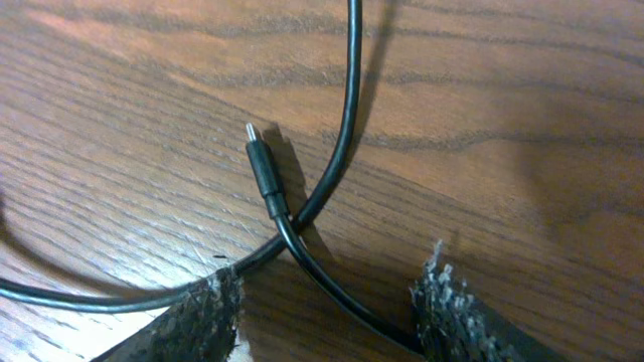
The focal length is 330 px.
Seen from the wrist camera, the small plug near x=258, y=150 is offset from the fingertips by 2 centimeters to the left.
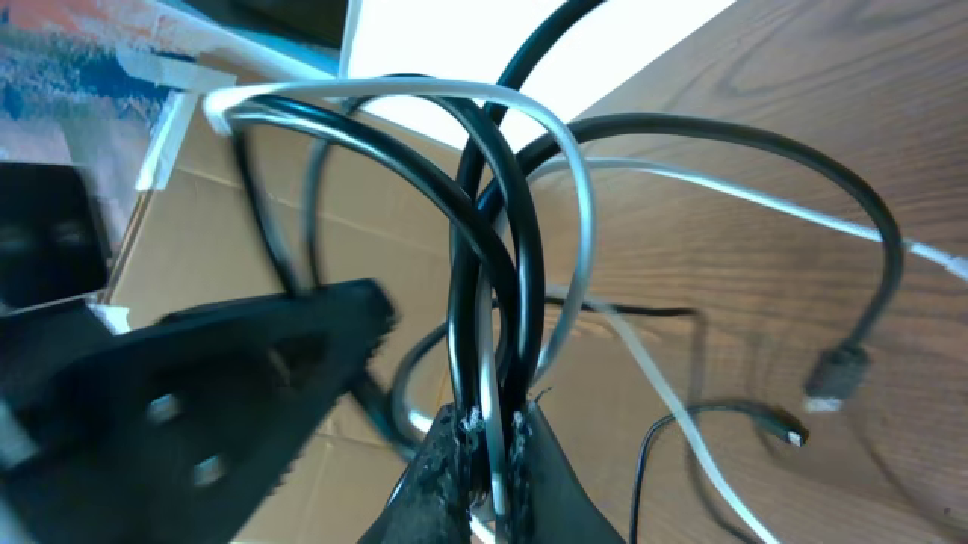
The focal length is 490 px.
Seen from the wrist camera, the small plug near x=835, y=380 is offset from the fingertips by 21 centimeters to the right.
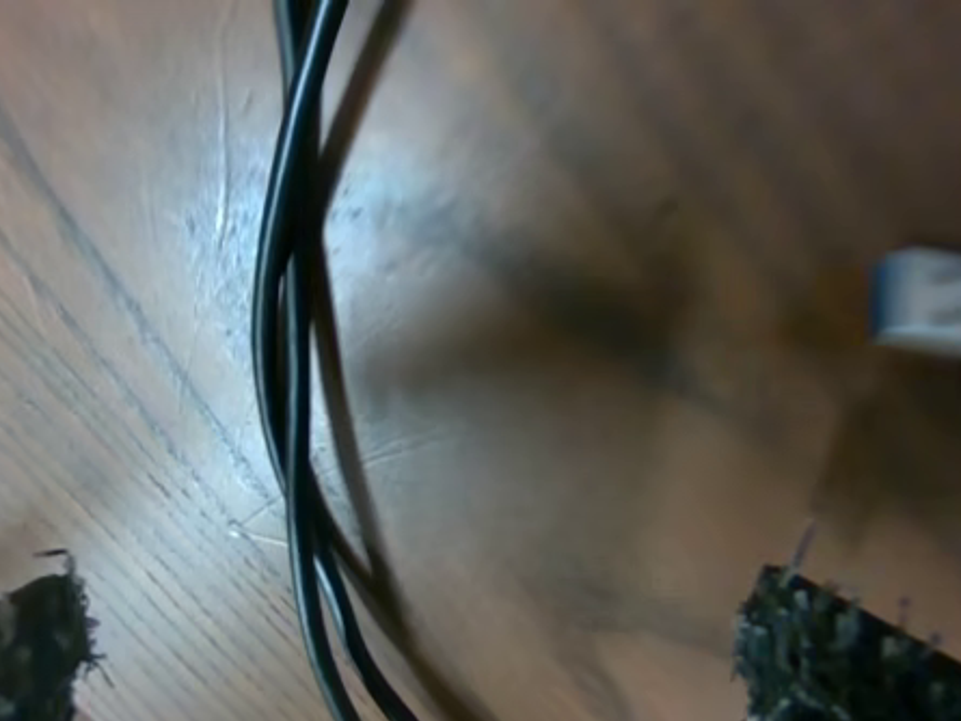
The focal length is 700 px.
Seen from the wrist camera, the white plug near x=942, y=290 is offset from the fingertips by 7 centimeters to the right.
